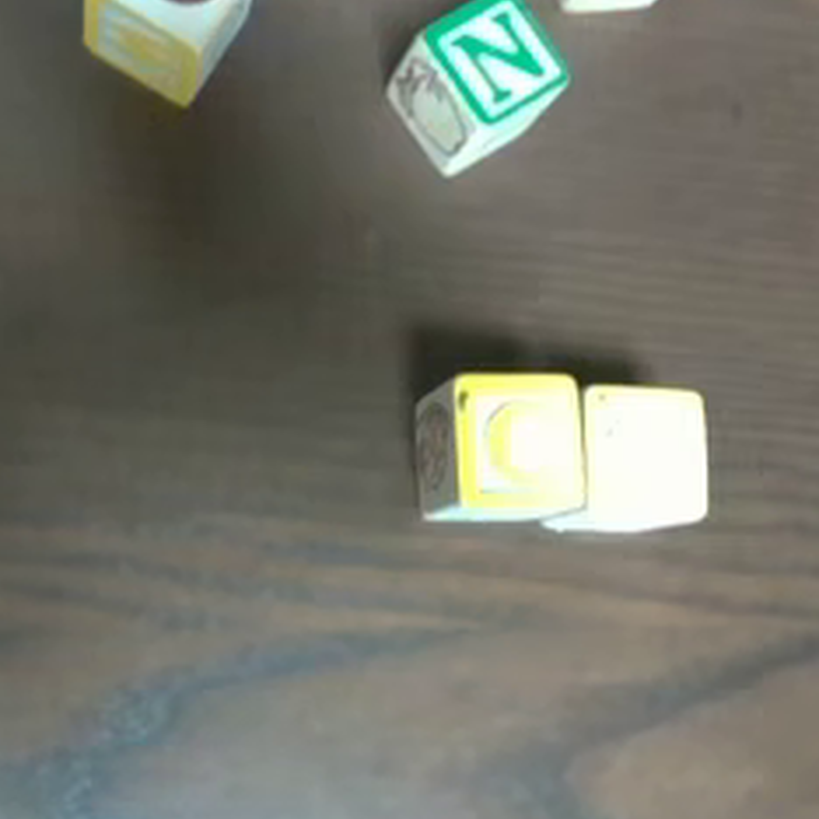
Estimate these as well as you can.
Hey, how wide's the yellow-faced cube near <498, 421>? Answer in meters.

0.04 metres

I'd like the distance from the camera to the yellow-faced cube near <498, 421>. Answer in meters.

0.25 metres

